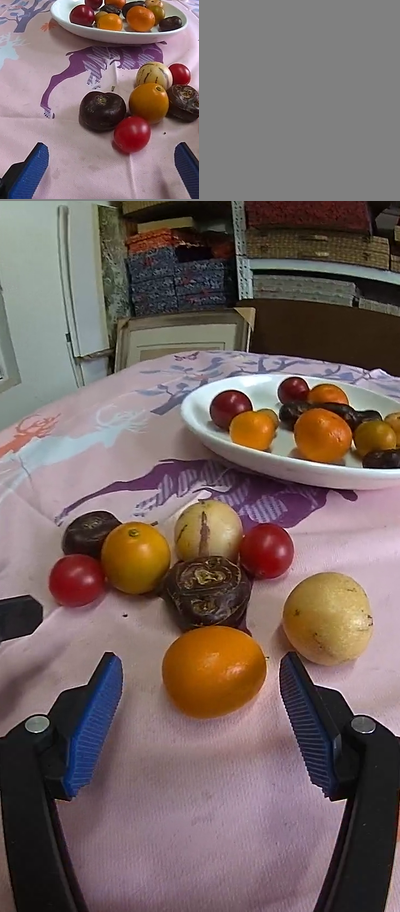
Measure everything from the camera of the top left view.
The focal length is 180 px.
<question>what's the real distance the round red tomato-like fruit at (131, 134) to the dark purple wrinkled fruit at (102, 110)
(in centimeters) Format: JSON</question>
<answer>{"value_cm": 3.4}</answer>
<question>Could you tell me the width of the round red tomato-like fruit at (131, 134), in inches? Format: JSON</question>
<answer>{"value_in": 1.3}</answer>
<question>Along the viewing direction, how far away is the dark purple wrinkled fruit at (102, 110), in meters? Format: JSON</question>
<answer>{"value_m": 0.156}</answer>
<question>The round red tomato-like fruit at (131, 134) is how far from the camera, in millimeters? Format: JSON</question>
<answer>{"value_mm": 137}</answer>
